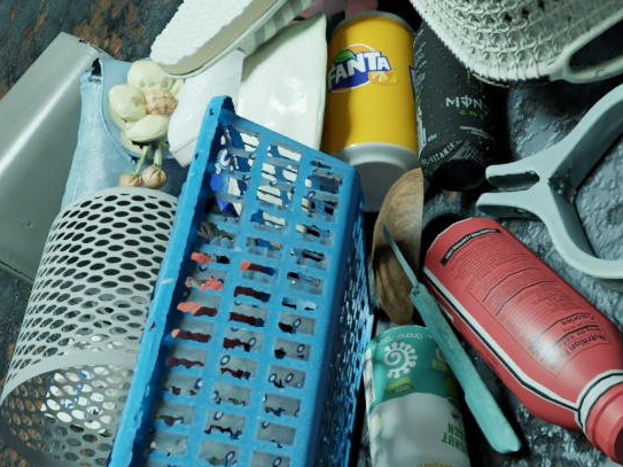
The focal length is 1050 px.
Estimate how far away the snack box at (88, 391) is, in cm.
96.8
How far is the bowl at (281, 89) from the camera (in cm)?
79.6
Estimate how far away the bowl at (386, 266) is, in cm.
67.0
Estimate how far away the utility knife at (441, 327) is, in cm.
59.5
